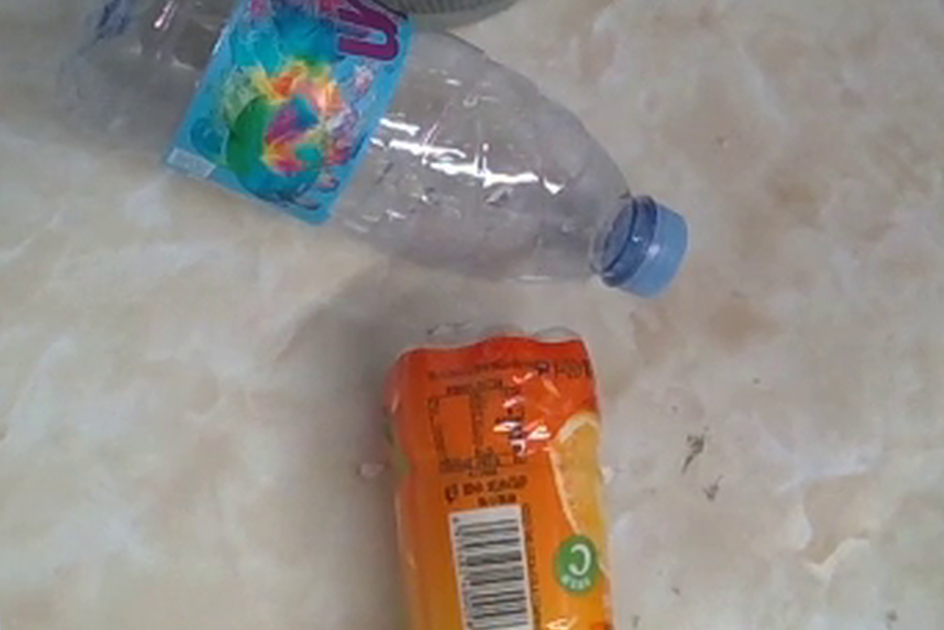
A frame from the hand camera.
Input: Which of the orange bottle at (512, 628) or the blue-labelled bottle at (346, 114) would a right-to-left scan of the image pass over second?
Output: the blue-labelled bottle
Input: If the gripper pulled the blue-labelled bottle at (346, 114) sideways toward itself, which way would the blue-labelled bottle at (346, 114) slide, right or left, from the camera's view?
Output: right
